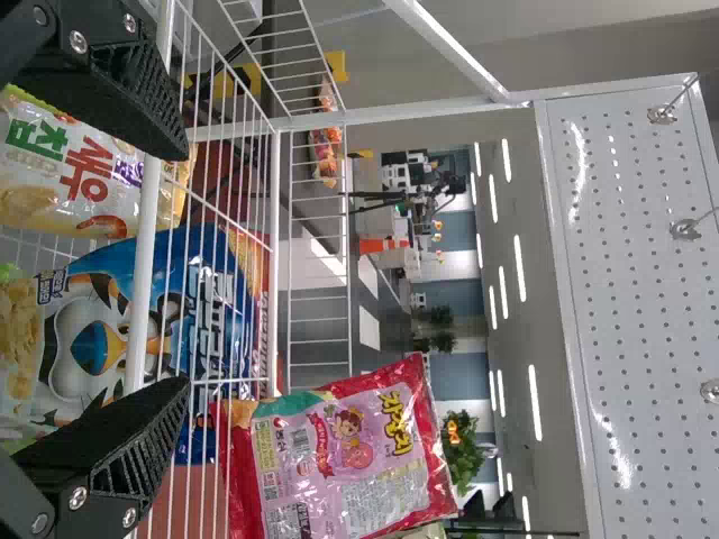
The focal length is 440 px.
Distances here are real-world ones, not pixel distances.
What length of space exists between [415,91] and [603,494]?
1951 mm

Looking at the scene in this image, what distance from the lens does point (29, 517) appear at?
82mm

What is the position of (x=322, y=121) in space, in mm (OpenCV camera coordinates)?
(-56, -198, 600)

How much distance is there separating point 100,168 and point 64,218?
7.1cm

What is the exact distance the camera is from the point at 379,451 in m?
0.46

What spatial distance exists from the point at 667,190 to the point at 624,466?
30.4 centimetres

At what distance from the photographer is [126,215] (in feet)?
1.75

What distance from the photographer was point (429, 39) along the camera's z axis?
1.473ft

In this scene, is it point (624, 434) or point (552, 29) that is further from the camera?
point (552, 29)

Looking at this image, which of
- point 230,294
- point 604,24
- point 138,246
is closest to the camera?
point 138,246

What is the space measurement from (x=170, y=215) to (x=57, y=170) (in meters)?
0.13

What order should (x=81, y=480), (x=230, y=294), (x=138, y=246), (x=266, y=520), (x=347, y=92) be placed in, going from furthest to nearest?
(x=347, y=92) > (x=230, y=294) > (x=266, y=520) > (x=138, y=246) > (x=81, y=480)

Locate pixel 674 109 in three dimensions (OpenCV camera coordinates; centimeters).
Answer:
(36.6, -18.6, 51.7)

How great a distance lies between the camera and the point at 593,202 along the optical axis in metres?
0.51

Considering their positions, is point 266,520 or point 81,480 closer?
point 81,480

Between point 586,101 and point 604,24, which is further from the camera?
point 604,24

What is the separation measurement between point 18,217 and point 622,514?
0.69 m

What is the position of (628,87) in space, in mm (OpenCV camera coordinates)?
(320, -219, 532)

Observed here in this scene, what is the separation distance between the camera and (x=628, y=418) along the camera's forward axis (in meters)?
0.44

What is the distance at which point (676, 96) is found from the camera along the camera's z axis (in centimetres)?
52.1

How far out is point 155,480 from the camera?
0.13 m

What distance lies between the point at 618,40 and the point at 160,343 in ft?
6.83

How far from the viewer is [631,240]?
19.24 inches
